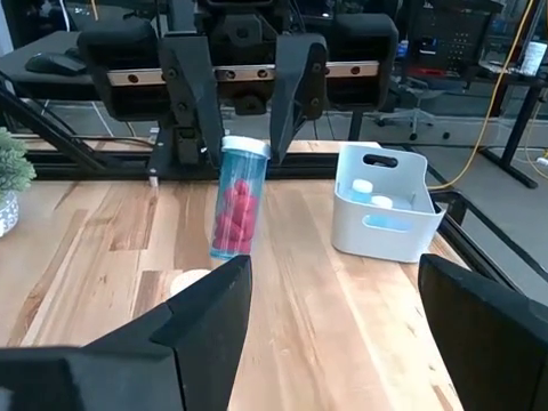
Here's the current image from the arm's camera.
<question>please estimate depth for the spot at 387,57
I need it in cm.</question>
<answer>About 24.3 centimetres from the camera.</answer>
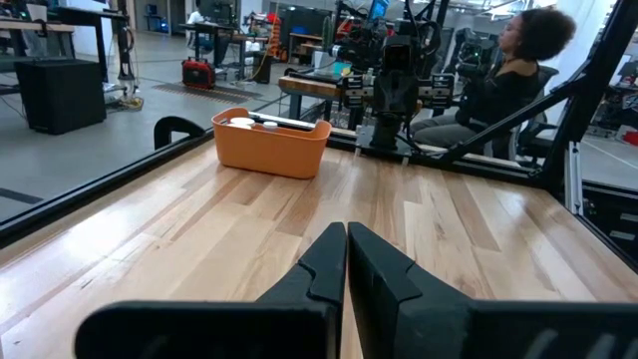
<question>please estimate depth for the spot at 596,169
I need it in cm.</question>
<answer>About 357.7 centimetres from the camera.</answer>
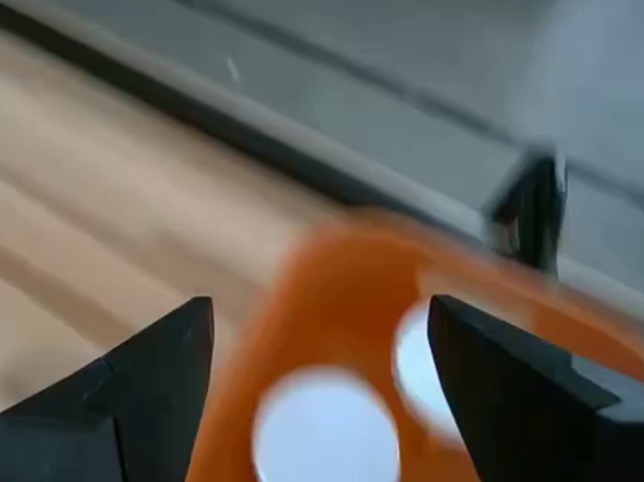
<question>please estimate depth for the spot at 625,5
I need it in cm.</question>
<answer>About 249.6 centimetres from the camera.</answer>
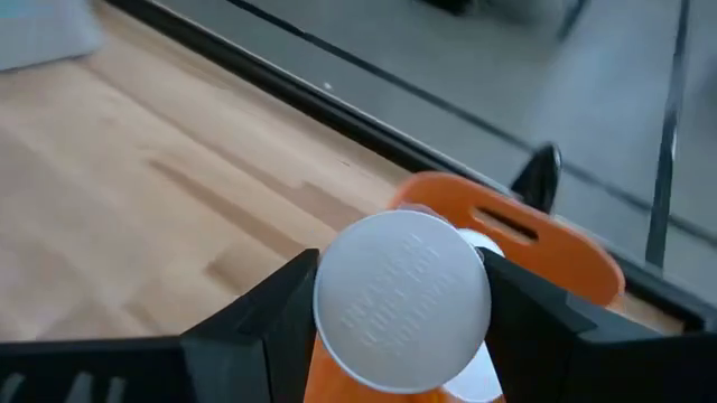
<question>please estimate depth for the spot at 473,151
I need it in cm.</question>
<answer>About 164.6 centimetres from the camera.</answer>
